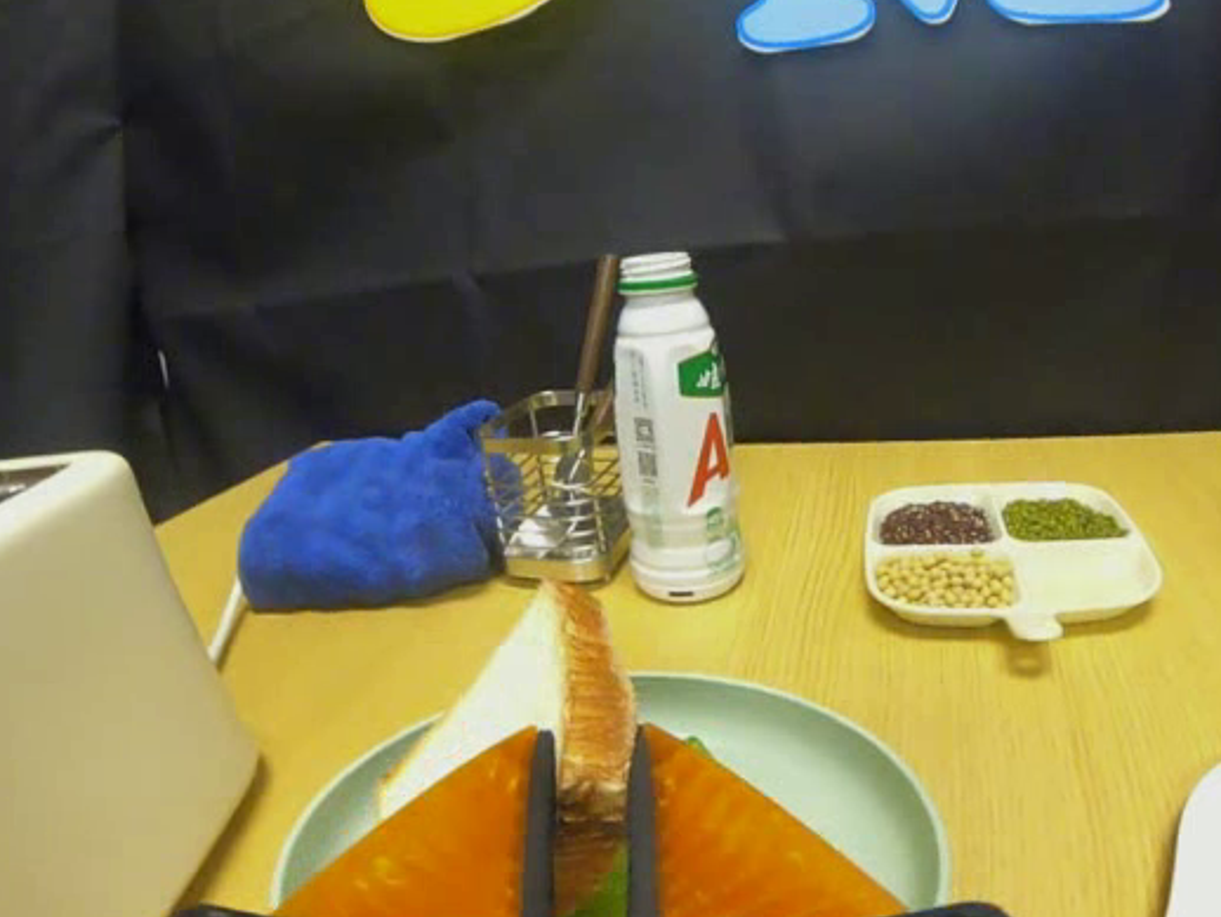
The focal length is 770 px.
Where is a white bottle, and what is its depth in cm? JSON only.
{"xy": [680, 430], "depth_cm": 38.5}
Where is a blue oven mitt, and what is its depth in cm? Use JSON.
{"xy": [368, 512], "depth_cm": 45.3}
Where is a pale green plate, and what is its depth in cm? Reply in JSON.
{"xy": [859, 790], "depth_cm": 22.1}
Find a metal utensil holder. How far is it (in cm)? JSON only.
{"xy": [552, 489], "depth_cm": 44.9}
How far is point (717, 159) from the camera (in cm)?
59.1
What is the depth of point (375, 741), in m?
0.313
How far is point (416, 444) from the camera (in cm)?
53.0
